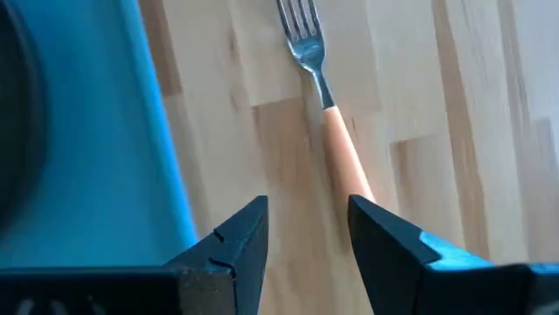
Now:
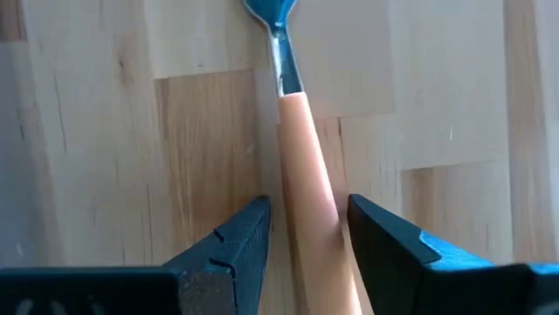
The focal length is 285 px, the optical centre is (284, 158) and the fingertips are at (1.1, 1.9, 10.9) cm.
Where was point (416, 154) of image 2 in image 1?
[396, 135]
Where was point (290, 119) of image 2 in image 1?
[330, 123]
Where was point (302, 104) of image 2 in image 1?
[336, 113]
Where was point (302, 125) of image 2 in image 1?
[338, 126]
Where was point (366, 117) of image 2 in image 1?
[367, 116]
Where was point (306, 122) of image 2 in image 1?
[339, 124]
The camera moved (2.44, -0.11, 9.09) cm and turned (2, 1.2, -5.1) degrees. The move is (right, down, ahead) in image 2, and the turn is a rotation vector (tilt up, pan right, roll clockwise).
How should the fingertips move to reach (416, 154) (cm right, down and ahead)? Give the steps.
Same point in image 1: (396, 135)
Lens distortion: small
Corrected for the turn = (396, 135) rotated by (-2, -1.2, 5.1) degrees = (390, 155)
Disparity in x = 390 - 416 = -26 px
Pixels from centre = 390 - 284 = 106 px
Depth = (focal length * move right - pixels from centre * move ahead) / disparity = (285 * 2.44 - 106 * 9.09) / (-26) = (695.4 - 963.54) / (-26) = -268.14 / (-26) = 10.3 cm
Right of the camera = (x - centre x) * depth / focal length = (416 - 284) * 10.3 / 285 = 4.8 cm
Down from the camera = (y - centre y) * depth / focal length = (154 - 158) * 10.3 / 285 = -0.1 cm
From the fingertips = (right, down, depth) - fingertips = (4.8, -0.1, 10.3) - (1.1, 1.9, 10.9) = (3.7, -2.0, -0.6) cm
Between the fingers? no
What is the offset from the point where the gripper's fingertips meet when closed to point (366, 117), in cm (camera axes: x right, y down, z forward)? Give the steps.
Same point in image 1: (367, 116)
Lens distortion: small
Corrected for the turn = (367, 116) rotated by (-2, -1.2, 5.1) degrees = (363, 134)
Disparity in y = 134 - 117 = 17 px
Pixels from centre = 134 - 158 = -24 px
Depth = (focal length * move down - pixels from centre * move ahead) / disparity = (285 * (-0.11) - (-24) * 9.09) / 17 = (-31.35 - (-218.16)) / 17 = 186.81 / 17 = 11.0 cm
Right of the camera = (x - centre x) * depth / focal length = (366 - 284) * 11.0 / 285 = 3.2 cm
Down from the camera = (y - centre y) * depth / focal length = (117 - 158) * 11.0 / 285 = -1.6 cm
From the fingertips = (right, down, depth) - fingertips = (3.2, -1.6, 11.0) - (1.1, 1.9, 10.9) = (2.1, -3.5, 0.1) cm
Between the fingers? no
